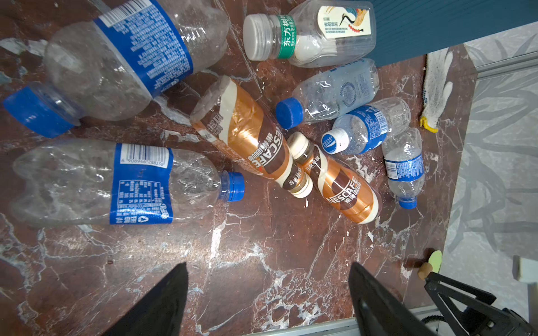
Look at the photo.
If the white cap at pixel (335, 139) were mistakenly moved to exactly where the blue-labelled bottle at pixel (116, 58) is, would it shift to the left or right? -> left
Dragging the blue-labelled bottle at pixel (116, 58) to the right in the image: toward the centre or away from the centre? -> toward the centre
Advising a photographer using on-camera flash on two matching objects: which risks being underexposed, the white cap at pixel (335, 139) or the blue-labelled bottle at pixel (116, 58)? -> the white cap
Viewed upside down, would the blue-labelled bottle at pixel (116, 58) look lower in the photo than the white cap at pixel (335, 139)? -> yes
